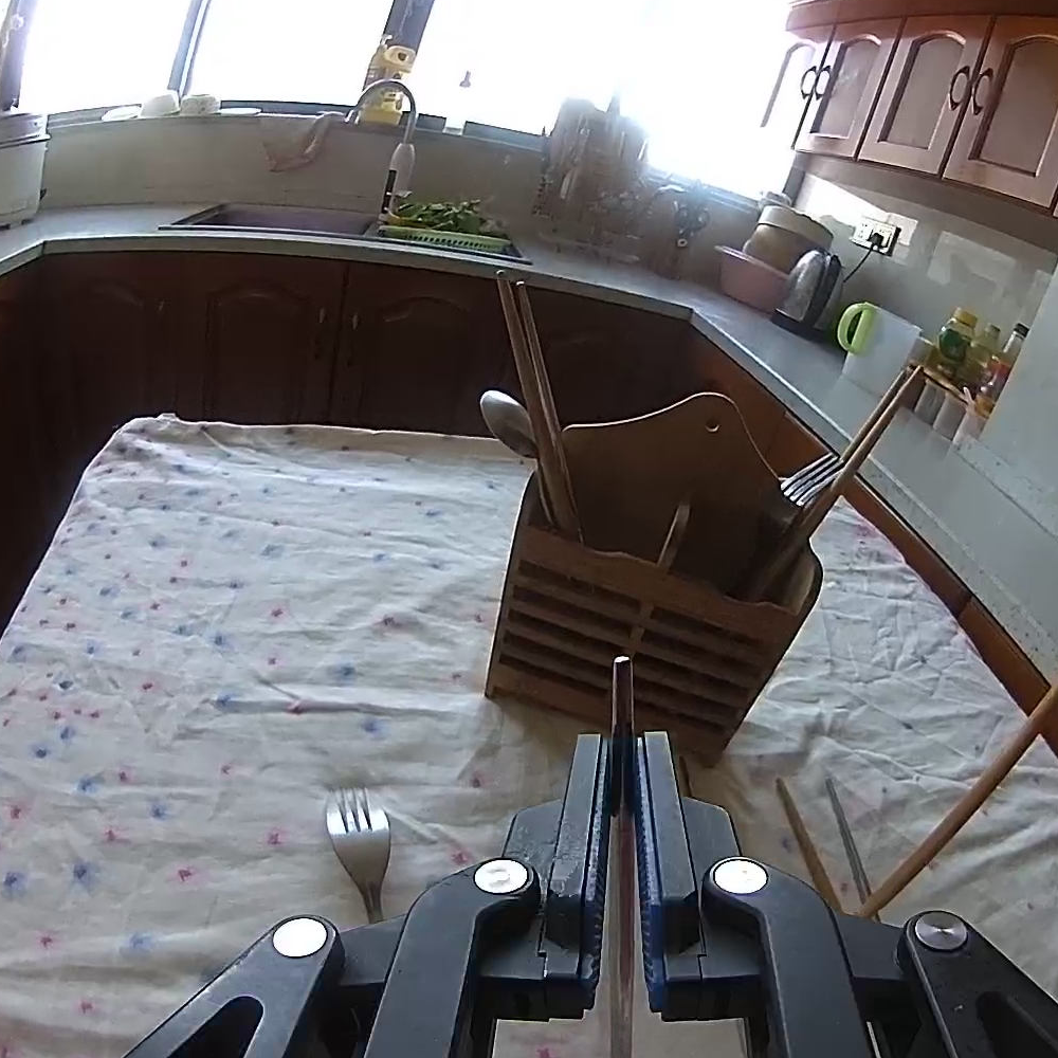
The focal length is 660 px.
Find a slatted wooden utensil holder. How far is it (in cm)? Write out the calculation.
Pixel: (578, 609)
Opposite edges: (505, 586), (778, 661)
Span in the image = √((778 - 505)² + (661 - 586)²) = 283 px
Physical span ≈ 14.3 cm
Distance from the camera = focal length · physical span / span in the image = 660 · 14.3 / 283 = 33.3 cm
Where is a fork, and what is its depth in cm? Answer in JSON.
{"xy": [360, 834], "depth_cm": 25.9}
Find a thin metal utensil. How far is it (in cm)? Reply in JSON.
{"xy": [859, 877], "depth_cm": 32.6}
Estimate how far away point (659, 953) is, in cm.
6.7
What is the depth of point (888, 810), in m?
0.376
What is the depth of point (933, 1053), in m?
0.046
